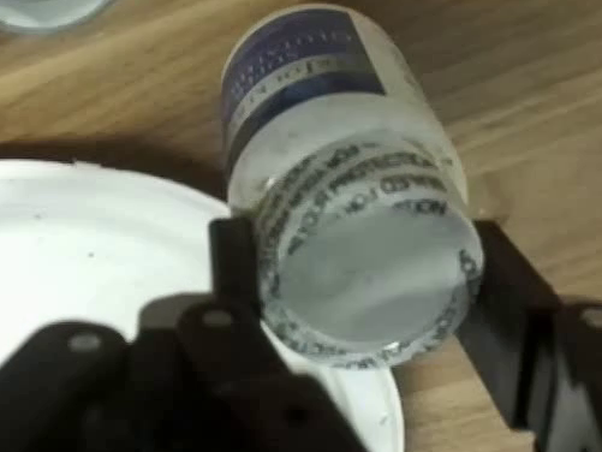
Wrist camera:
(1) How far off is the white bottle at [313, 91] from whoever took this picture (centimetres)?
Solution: 17.7 centimetres.
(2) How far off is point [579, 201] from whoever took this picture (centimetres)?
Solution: 27.4 centimetres.
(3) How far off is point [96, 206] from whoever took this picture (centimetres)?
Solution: 25.2 centimetres.
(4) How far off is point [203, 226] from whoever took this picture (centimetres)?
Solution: 25.7 centimetres.
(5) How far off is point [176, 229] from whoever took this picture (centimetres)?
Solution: 25.8 centimetres.
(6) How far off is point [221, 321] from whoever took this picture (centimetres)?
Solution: 12.6 centimetres.
